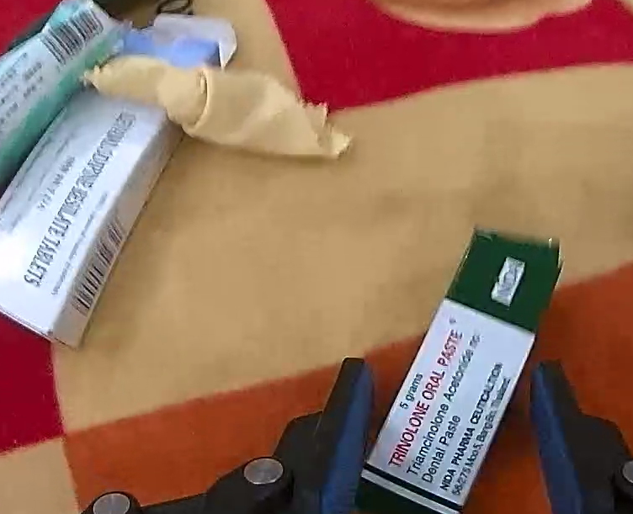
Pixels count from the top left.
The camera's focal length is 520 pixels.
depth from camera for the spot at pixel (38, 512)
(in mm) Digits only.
124

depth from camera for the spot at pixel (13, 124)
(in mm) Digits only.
140

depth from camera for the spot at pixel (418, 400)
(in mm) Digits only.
108

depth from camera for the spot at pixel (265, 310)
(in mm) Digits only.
144

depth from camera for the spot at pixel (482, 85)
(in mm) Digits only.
173

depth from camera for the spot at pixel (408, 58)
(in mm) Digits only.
181

